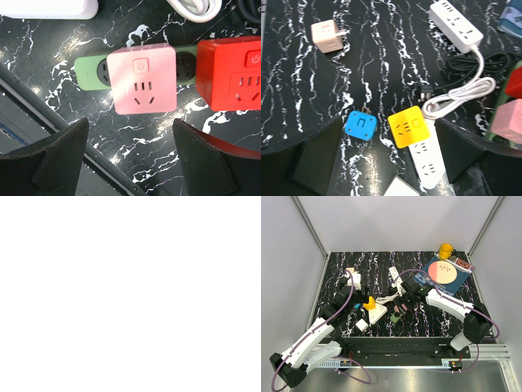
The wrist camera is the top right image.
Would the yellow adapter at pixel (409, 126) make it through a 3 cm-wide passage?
no
